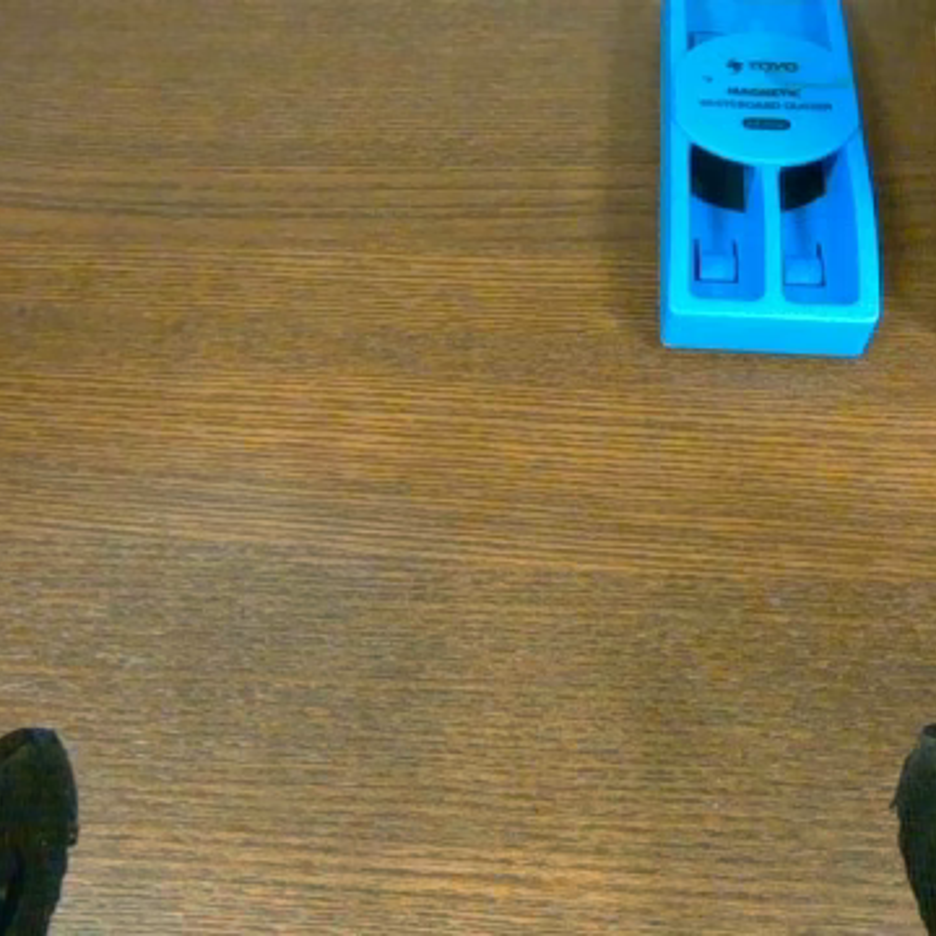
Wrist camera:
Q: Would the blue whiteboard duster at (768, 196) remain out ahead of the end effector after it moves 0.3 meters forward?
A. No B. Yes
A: A. No
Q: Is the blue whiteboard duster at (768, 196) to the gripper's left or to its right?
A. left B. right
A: B. right
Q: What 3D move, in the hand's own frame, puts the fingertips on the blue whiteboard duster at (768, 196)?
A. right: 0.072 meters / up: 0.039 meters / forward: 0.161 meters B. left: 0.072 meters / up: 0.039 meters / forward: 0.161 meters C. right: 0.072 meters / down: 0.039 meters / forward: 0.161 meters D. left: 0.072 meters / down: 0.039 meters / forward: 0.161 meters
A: A. right: 0.072 meters / up: 0.039 meters / forward: 0.161 meters
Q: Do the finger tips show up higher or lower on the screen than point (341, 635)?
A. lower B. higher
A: A. lower
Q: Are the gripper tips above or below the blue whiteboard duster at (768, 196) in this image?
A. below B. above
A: A. below
